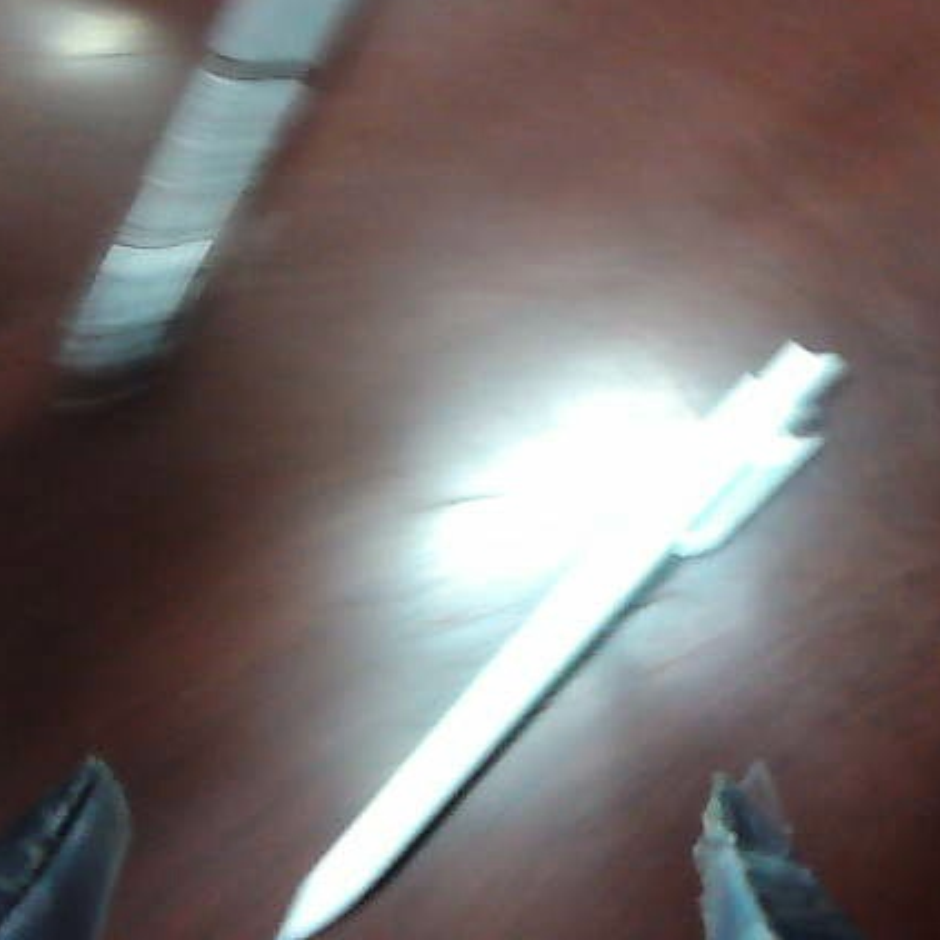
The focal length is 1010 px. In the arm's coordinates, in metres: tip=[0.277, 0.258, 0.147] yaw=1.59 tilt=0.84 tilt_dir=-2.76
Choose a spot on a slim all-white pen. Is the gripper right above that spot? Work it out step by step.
Slim all-white pen: pixel (554, 641)
Going straight down, the gripper lands at: (654, 720)
Error right in the picture ~ -0.019 m
Error up in the picture ~ 0.014 m
Picture right, in the arm's axes = (cos(yaw), sin(yaw)) = (cos(1.59), sin(1.59)) = (-0.019, 1.000)
Picture up, in the arm's axes = (-sin(yaw), cos(yaw)) = (-1.000, -0.019)
Move = error right * picture right + error up * picture up = -0.019 * (-0.019, 1.000) + 0.014 * (-1.000, -0.019) = (-0.014, -0.019) m
Target = tip + move = (0.277, 0.258) + (-0.014, -0.019) = (0.263, 0.239) m
Length of the move = sqrt((-0.014)**2 + (-0.019)**2) = 0.024 m
Lined up (within 0.02 m)? 0.024 >= 0.02, so no
